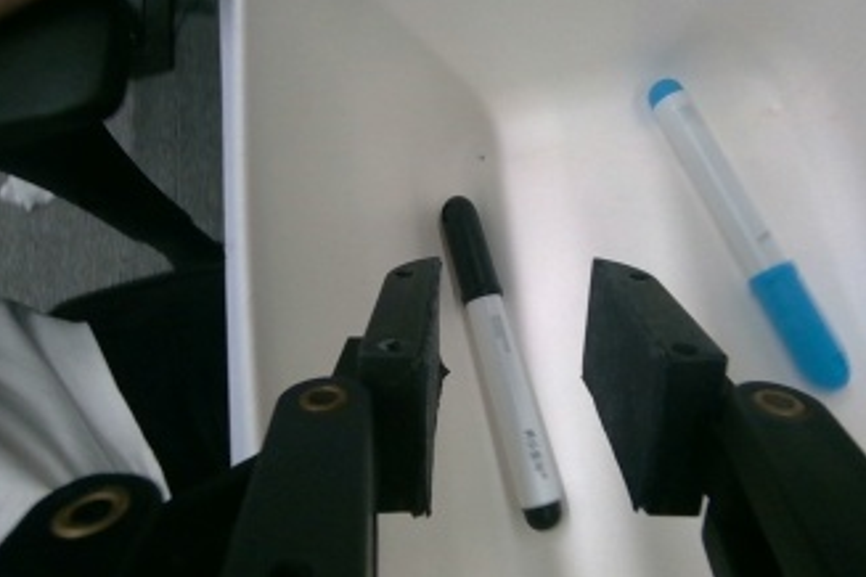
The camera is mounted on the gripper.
> I'm curious how wide the marker at 509,400 is. Tell me briefly.
It measures about 1.7 cm.
> The marker at 509,400 length? Tell me briefly.
Approximately 13.2 cm.
